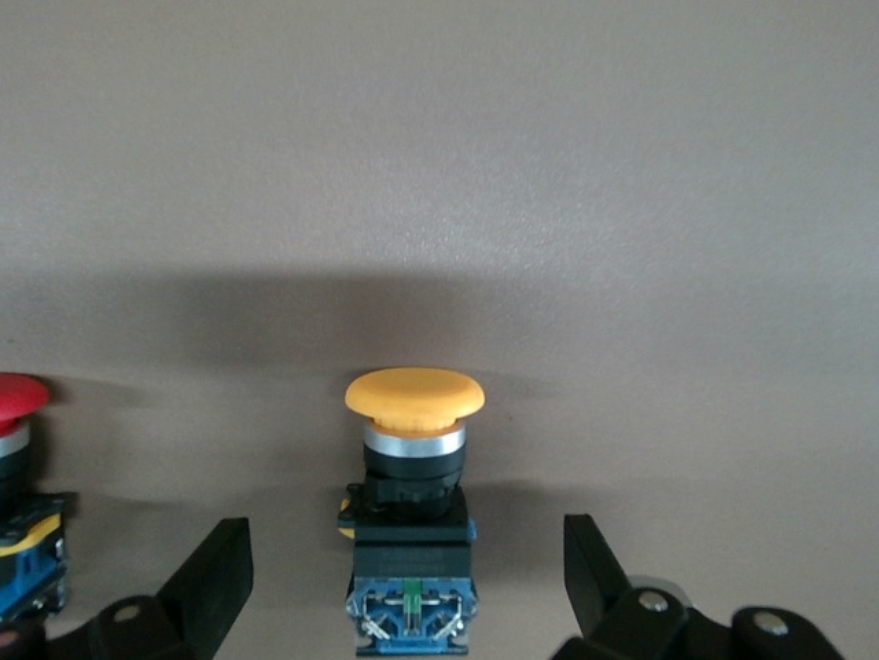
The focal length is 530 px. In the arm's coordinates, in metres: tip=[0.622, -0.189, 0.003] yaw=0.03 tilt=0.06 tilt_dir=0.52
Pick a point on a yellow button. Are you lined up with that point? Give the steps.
Yellow button: at (407, 399)
Spot straight below the gripper: (407, 525)
Error right in the picture ≈ 0.000 m
Error up in the picture ≈ 0.041 m
Picture right, in the arm's axes = (cos(yaw), sin(yaw)) = (cos(0.03), sin(0.03)) = (1.000, 0.030)
Picture up, in the arm's axes = (-sin(yaw), cos(yaw)) = (-0.030, 1.000)
Move = error right · picture right + error up · picture up = 0.000 · (1.000, 0.030) + 0.041 · (-0.030, 1.000) = (-0.001, 0.041) m
New position = tip + move = (0.622, -0.189) + (-0.001, 0.041) = (0.621, -0.148) m
Distance to move = √((-0.001)² + 0.041²) = 0.041 m
Lined up (within 0.02 m)? 0.041 ≥ 0.02, so no
